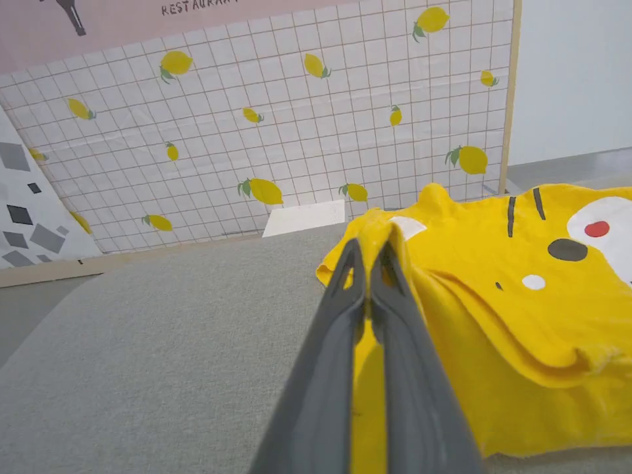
Taking 0.3 m as the threshold, is pixel 445,85 beyond it from the camera? Write 1 for yes and 0 for no. -> 1
Pixel 489,42 nearer to the lens than pixel 79,112? Write 1 for yes and 0 for no. -> 1
is the camera less than 0.48 m away from pixel 271,355
Write 1 for yes and 0 for no. -> 1
Can you measure pixel 445,85 to pixel 335,166? -> roughly 0.342 m
Relative to the camera, is pixel 419,130 farther off than pixel 540,457? Write 1 for yes and 0 for no. -> 1
depth from camera for pixel 335,166 -> The camera is 0.873 m from pixel 335,166.
Any idea how far pixel 489,42 is from pixel 540,457? -> They're about 0.814 m apart.
